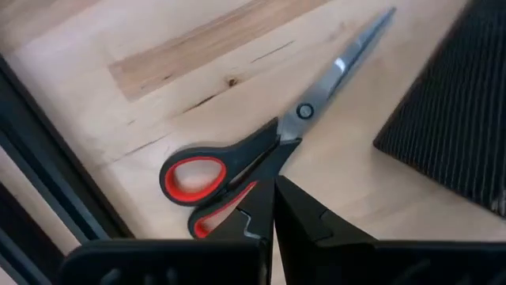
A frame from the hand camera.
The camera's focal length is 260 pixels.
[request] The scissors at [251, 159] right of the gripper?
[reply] nope
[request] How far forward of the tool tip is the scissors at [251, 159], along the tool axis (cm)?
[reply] About 5.9 centimeters.
